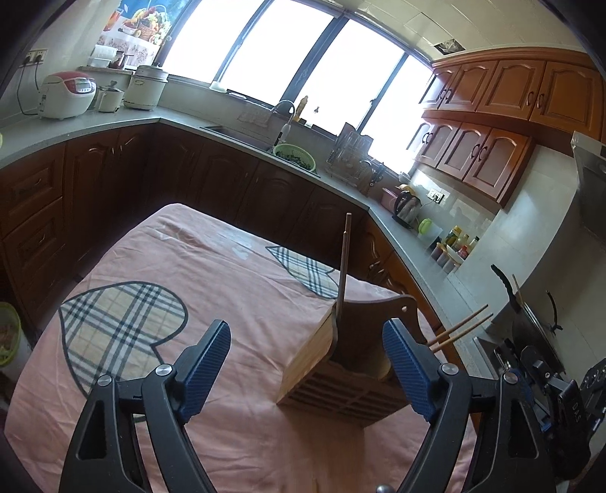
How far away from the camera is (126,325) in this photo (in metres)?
0.235

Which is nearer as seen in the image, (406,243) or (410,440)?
(410,440)

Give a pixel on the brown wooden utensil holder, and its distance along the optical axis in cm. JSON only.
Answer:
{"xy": [341, 372], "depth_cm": 21.9}

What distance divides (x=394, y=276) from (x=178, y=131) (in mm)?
1451

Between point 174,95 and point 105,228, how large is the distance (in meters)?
1.379

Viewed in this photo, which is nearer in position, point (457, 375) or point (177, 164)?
point (457, 375)

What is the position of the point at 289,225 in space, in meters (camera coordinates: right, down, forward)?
(-0.097, -0.210, 1.588)

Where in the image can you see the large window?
(288,65)

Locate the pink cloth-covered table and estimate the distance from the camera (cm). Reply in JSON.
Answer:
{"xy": [227, 266], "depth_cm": 43.6}

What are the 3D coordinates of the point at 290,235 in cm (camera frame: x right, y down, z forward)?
(-9.1, -14.9, 163.3)

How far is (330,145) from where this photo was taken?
200.5cm

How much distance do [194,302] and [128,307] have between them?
101 millimetres

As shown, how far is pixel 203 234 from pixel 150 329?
26.7cm

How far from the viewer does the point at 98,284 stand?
25.0 centimetres

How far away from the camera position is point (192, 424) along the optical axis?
189 mm

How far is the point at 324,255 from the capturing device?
1729mm

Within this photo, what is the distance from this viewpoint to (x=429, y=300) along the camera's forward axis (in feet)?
2.547

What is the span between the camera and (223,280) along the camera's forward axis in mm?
401

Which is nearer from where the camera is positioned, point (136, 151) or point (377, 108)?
point (136, 151)

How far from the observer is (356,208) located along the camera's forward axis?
5.119 feet
